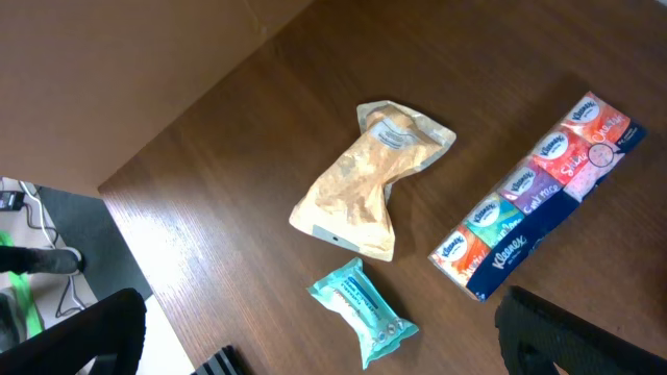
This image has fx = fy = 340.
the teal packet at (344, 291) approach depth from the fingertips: 0.24 m.
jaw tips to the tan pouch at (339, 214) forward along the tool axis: 0.32 m.
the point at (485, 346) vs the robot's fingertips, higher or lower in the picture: Lower.
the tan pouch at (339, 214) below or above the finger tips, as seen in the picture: Above.
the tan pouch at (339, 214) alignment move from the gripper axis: Right: 0.01 m; down: 0.16 m.
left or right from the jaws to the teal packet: Right.
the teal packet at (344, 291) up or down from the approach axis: Down.
